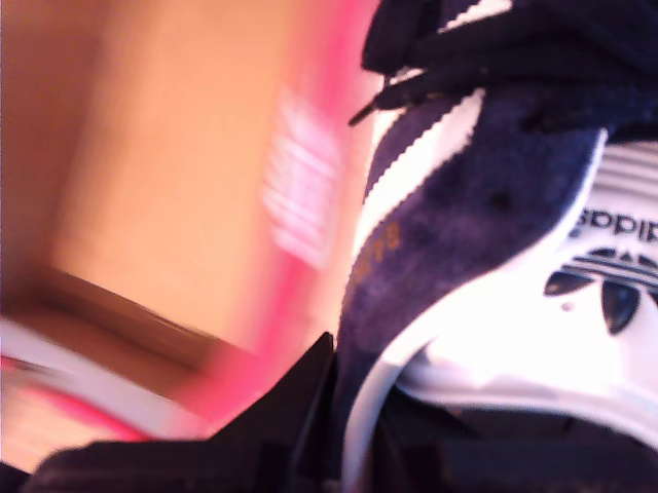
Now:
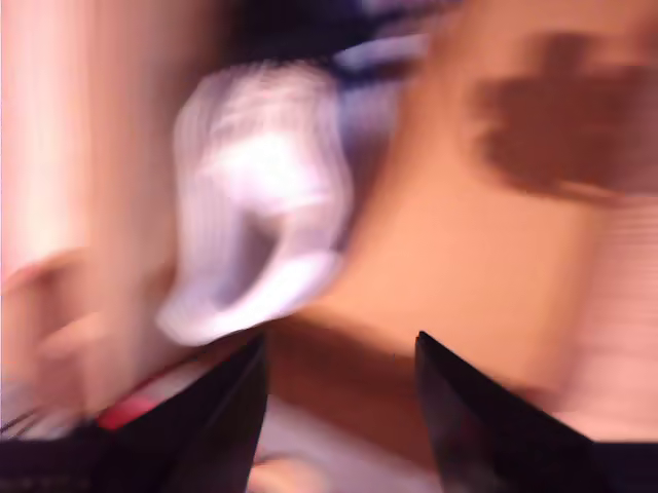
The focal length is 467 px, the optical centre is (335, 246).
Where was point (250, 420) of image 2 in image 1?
on the gripper
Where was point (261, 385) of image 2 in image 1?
on the gripper
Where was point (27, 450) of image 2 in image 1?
on the gripper
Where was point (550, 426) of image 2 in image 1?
on the gripper
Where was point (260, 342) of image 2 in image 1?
on the gripper
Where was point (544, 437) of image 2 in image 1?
on the gripper
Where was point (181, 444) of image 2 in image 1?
on the gripper
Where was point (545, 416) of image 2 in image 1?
on the gripper
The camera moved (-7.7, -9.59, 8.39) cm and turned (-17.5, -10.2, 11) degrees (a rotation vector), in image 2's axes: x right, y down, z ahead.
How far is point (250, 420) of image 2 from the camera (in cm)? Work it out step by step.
In image 1: it moves with the camera, so can't triangulate
Depth ≈ 10.9 cm
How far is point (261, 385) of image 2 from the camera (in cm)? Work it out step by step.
In image 1: it moves with the camera, so can't triangulate
Depth ≈ 11.7 cm
